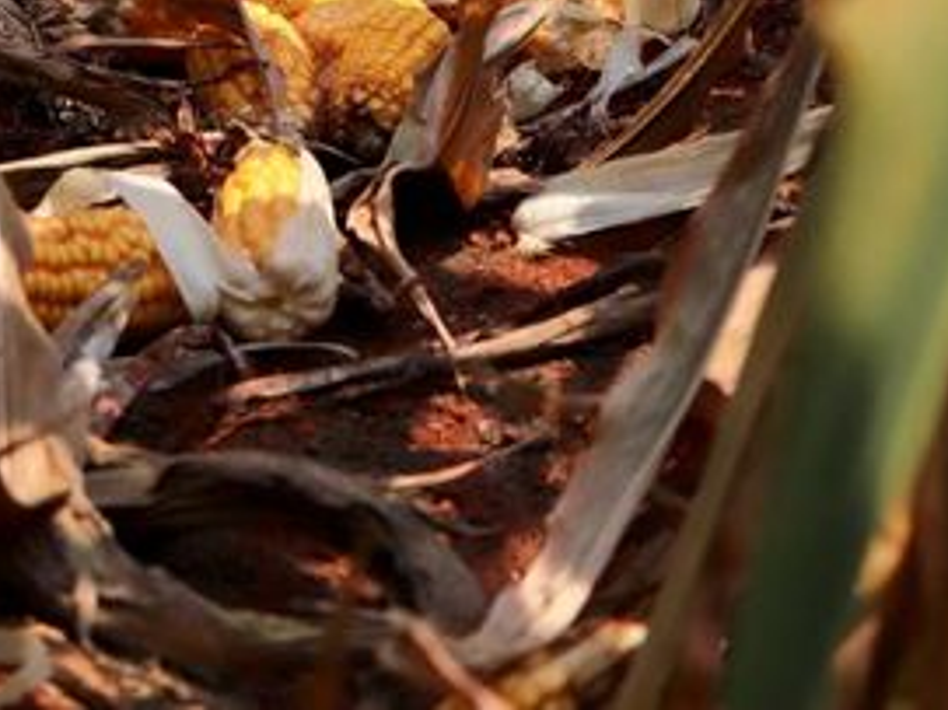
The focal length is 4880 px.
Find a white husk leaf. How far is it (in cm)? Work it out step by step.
Location: (638, 187)
Edges: (512, 225), (827, 120)
Span in pixels = sqrt((827 - 512)**2 + (225 - 120)**2) = 332 px
Real span ~ 13.7 cm
Depth = focal length * real span / span in pixels = 4880 * 13.7 / 332 = 201.4 cm
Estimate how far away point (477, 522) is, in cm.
173.9
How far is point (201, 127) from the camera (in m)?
2.10
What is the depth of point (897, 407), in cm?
124.6
